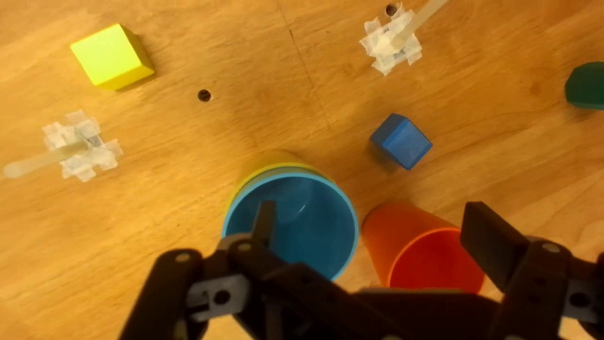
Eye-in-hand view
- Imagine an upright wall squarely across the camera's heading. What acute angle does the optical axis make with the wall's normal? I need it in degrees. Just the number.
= 72
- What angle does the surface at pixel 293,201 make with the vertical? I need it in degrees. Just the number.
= 77
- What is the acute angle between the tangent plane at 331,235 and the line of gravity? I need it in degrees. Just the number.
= 6
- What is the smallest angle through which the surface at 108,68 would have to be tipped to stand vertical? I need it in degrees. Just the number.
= 90
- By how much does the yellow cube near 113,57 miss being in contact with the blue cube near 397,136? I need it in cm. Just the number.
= 16.8
